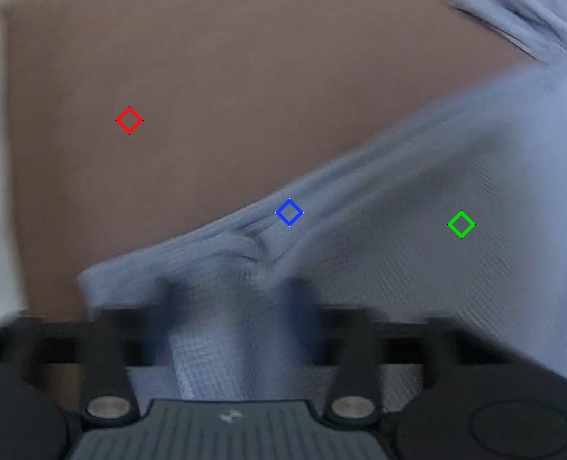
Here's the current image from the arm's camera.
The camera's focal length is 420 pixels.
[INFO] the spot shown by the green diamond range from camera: 205 millimetres.
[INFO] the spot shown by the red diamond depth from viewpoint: 230 millimetres.
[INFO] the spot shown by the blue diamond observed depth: 193 millimetres.
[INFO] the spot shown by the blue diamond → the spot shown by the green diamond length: 92 millimetres.
